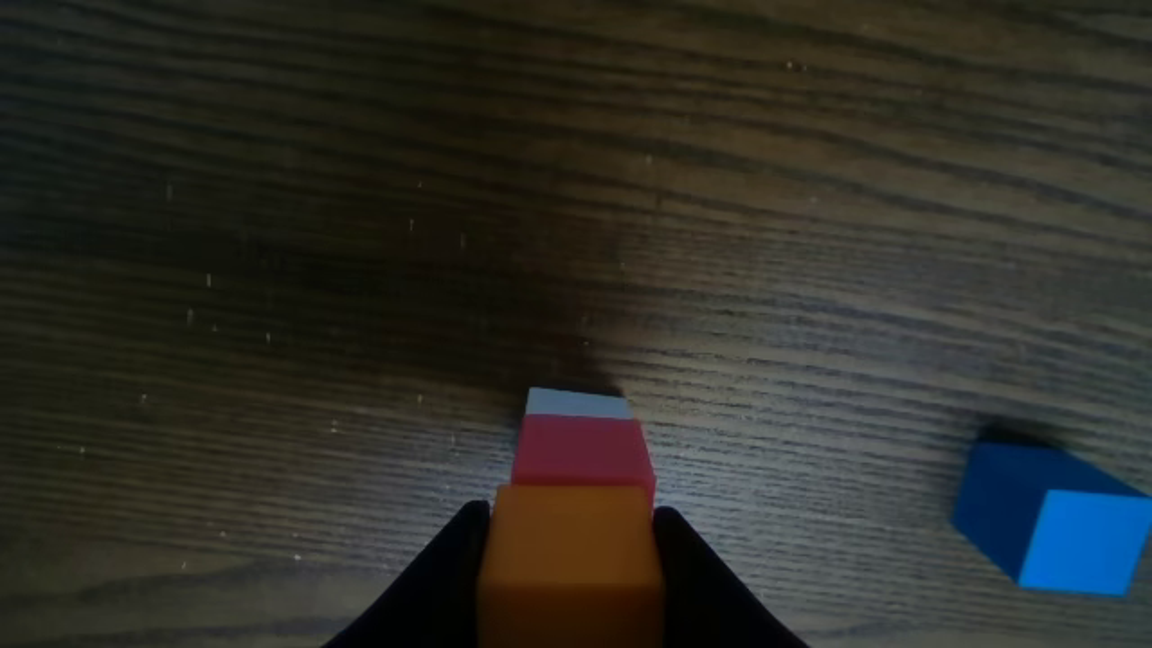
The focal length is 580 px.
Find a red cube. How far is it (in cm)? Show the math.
Pixel: (584, 449)
Opposite edges: (518, 442), (648, 463)
Apparent span = sqrt((648 - 518)**2 + (463 - 442)**2) = 132 px
Real span ~ 2.6 cm
Distance = focal length * real span / apparent span = 580 * 2.6 / 132 = 11.4 cm
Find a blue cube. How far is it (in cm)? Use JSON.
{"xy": [1055, 519], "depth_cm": 13.4}
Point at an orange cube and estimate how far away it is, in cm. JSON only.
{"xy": [571, 575], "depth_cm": 8.0}
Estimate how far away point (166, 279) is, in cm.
14.8
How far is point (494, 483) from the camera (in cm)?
16.1
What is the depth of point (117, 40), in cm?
13.5
